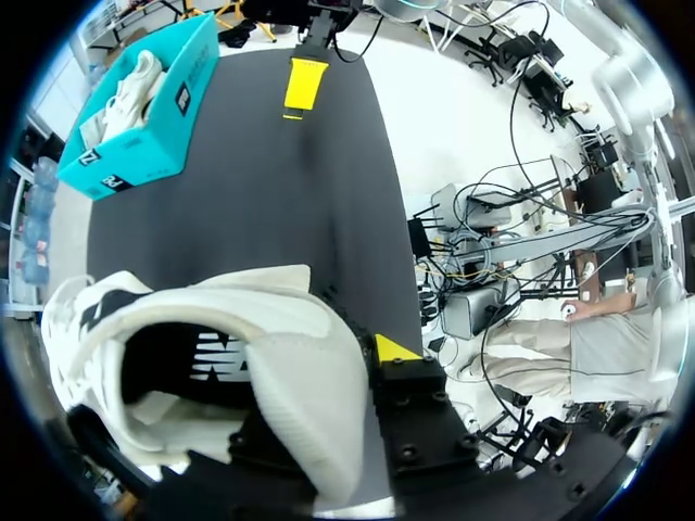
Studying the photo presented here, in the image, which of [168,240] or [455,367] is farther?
[455,367]

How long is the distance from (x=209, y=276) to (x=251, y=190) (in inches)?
6.22

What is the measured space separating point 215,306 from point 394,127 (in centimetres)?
161.4

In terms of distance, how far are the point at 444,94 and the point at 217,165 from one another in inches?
83.45

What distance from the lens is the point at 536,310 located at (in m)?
1.559

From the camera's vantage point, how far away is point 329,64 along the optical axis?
1.404 ft

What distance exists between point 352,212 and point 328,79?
345mm

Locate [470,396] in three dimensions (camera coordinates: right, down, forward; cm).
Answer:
(84.2, 100.2, 124.1)

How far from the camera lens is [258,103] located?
0.369 metres

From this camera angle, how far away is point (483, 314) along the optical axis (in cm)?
94.5

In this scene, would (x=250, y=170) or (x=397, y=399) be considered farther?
(x=250, y=170)

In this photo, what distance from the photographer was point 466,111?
1.631 meters

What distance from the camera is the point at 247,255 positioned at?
1.096 ft

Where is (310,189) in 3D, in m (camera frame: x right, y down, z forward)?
(-0.071, -0.113, 0.373)

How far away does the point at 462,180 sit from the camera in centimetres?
144.8

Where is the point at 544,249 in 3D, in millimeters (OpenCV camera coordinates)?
(694, -25, 610)

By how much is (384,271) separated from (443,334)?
0.941m

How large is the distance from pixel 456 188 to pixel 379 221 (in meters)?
0.783

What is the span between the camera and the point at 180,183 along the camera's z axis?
1.031 feet

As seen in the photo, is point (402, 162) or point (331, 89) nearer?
point (331, 89)

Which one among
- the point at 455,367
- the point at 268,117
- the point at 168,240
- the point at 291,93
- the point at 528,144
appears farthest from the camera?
the point at 528,144

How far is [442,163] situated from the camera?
4.666 ft

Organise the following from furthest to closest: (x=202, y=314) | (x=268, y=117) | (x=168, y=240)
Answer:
(x=268, y=117) > (x=168, y=240) > (x=202, y=314)
